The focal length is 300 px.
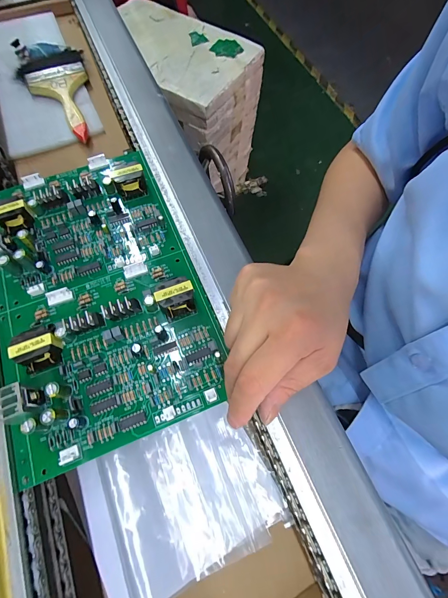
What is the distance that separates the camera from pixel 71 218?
0.892 ft

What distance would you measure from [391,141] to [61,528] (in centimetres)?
41.0

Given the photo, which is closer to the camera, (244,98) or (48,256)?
(48,256)

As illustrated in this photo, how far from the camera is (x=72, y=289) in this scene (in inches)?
9.64

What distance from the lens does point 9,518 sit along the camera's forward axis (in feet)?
0.60

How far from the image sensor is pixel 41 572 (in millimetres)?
183

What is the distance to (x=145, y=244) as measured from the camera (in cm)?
26.4

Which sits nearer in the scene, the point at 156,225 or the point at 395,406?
the point at 395,406

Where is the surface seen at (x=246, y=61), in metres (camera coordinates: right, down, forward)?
(0.055, -0.625, 0.775)

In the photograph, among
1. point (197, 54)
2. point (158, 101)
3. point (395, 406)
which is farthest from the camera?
point (197, 54)

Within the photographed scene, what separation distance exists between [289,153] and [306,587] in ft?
4.67

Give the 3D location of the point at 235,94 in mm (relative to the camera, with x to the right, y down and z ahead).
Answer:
(27, -543, 782)

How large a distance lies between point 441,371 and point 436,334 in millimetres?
29

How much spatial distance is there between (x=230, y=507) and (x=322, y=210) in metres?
0.29

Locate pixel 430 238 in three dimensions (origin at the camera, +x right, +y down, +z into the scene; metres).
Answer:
(0.119, -0.035, 0.179)

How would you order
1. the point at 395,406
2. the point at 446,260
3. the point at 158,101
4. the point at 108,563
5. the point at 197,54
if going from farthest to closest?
the point at 197,54
the point at 158,101
the point at 108,563
the point at 395,406
the point at 446,260

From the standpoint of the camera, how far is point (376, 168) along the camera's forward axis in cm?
29.8

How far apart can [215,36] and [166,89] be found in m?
0.25

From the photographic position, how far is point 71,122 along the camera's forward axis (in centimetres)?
43.1

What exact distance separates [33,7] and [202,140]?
42.1 centimetres

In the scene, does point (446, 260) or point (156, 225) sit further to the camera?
point (156, 225)

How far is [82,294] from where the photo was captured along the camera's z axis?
0.804 ft

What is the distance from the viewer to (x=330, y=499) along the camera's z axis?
190 mm
